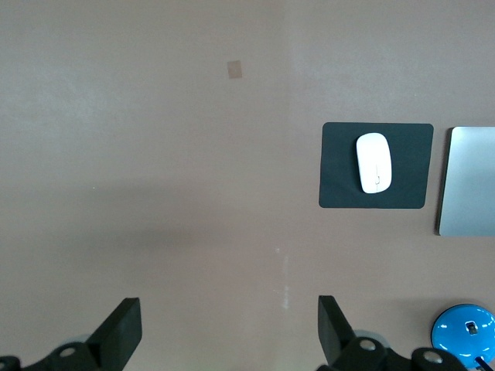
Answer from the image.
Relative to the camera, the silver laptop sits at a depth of 57.3 cm.
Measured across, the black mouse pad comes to 20.6 cm.
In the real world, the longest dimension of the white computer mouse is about 11.1 cm.
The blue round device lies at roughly 59.7 cm from the camera.
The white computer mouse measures 5.6 cm across.
